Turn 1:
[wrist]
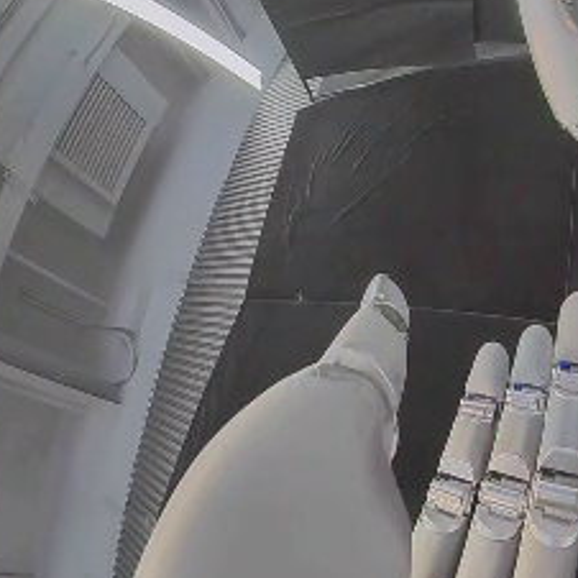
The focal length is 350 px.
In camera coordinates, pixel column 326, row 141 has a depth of 1.36 m.
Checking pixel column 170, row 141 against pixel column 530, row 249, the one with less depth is pixel column 530, row 249.
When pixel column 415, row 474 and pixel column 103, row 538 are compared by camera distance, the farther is pixel column 103, row 538.
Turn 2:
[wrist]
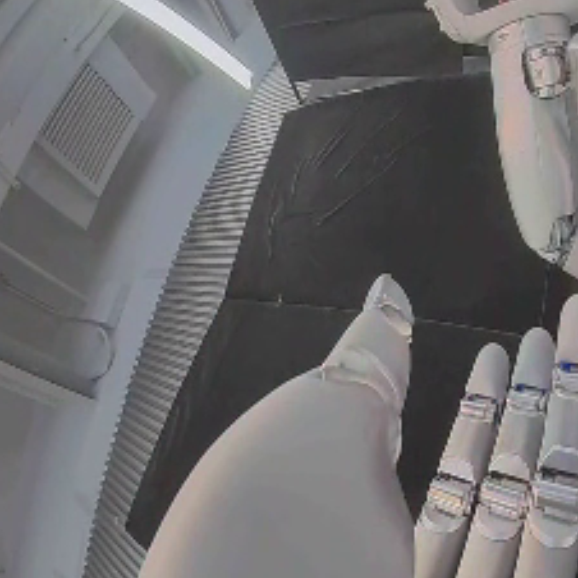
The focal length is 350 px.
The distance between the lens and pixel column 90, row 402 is 1.72 m.
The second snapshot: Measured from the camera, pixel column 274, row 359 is 1.06 m away.
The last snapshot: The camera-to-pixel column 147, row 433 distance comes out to 1.46 m.
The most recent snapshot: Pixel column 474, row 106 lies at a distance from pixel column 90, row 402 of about 2.01 m.
